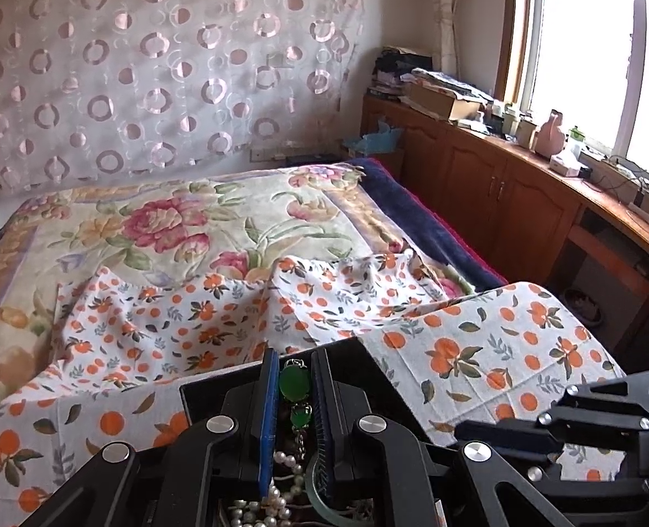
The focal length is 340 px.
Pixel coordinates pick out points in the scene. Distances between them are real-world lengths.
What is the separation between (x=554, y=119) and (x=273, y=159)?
161.7cm

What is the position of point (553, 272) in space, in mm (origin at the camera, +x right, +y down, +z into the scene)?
(964, 29, 1196)

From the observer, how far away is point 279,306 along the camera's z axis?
1.778 ft

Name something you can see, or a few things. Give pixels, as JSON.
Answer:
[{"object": "green-stone necklace", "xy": [294, 385]}]

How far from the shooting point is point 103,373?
18.57 inches

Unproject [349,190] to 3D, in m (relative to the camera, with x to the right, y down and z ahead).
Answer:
(0.093, -0.270, 1.236)

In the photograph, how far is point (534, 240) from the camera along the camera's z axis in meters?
1.234

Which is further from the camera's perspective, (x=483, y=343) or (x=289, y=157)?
(x=289, y=157)

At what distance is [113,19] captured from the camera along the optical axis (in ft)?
3.756

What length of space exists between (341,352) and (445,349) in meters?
0.131

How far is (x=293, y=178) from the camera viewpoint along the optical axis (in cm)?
125.3

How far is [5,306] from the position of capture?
0.500 metres

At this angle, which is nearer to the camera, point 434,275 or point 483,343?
point 483,343

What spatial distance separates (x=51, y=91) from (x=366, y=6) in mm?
1906

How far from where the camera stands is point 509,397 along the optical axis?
267mm

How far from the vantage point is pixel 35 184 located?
54.76 inches

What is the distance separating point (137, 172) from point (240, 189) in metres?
0.988
